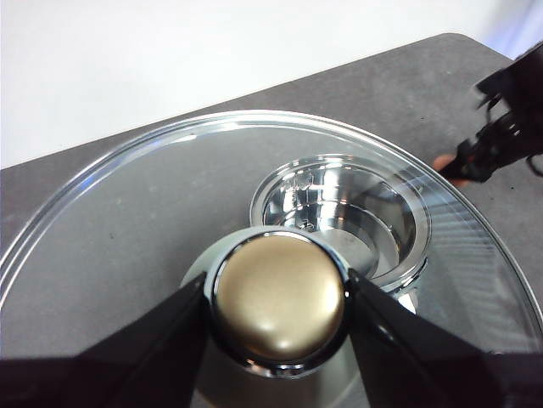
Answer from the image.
how about the lid seen at 126,195, is it farther than 2 m from the camera No
What distance separates pixel 45,216 from the camera? About 0.185 m
Assess if pixel 401,371 is at a larger distance from the camera than pixel 128,301. No
For this image, determine the depth of pixel 428,65. About 0.983 m
From where this photo was taken, how far away is pixel 191,280? About 0.130 m
What's the straight distance from pixel 45,216 over to the lid seen at 126,195? About 0.552 m
What's the depth of pixel 448,218 in this frame? About 0.215 m
